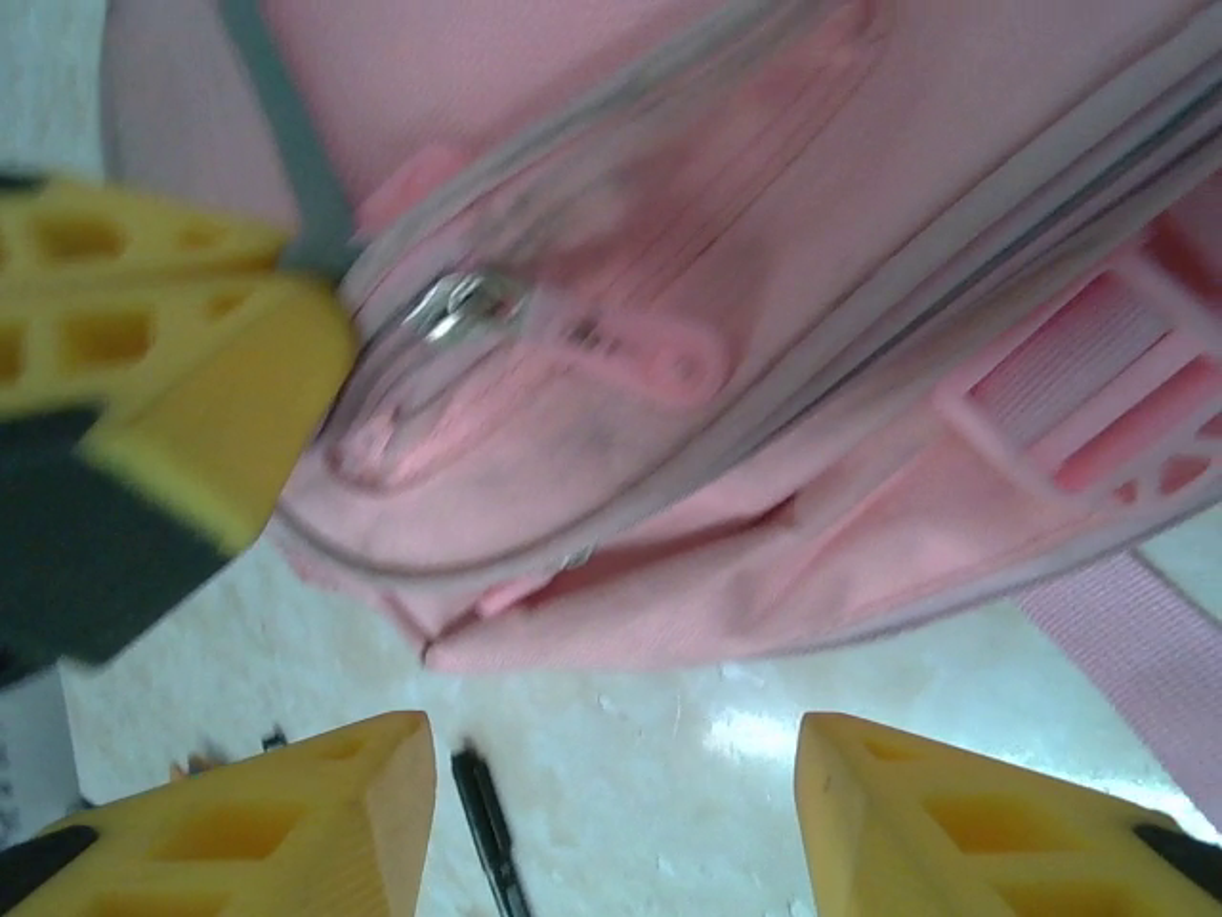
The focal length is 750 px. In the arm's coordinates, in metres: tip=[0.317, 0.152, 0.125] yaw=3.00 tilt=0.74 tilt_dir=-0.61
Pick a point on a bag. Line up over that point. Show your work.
Bag: at (791, 323)
Going straight down, the gripper lands at: (826, 615)
Gap right in the picture: about 0.006 m, after correcting for the viewing angle (in raw pixels, the point is left of the landing spot)
Gap up in the picture: about 0.053 m
Picture right, in the arm's axes = (cos(yaw), sin(yaw)) = (cos(3.00), sin(3.00)) = (-0.990, 0.141)
Picture up, in the arm's axes = (-sin(yaw), cos(yaw)) = (-0.141, -0.990)
Move = gap right * picture right + gap up * picture up = 0.006 * (-0.990, 0.141) + 0.053 * (-0.141, -0.990) = (-0.013, -0.052) m
Target = tip + move = (0.317, 0.152) + (-0.013, -0.052) = (0.304, 0.100) m
Distance to move = sqrt((-0.013)^2 + (-0.052)^2) = 0.054 m
Already lined up (within 0.02 m)? 0.054 >= 0.02, so no
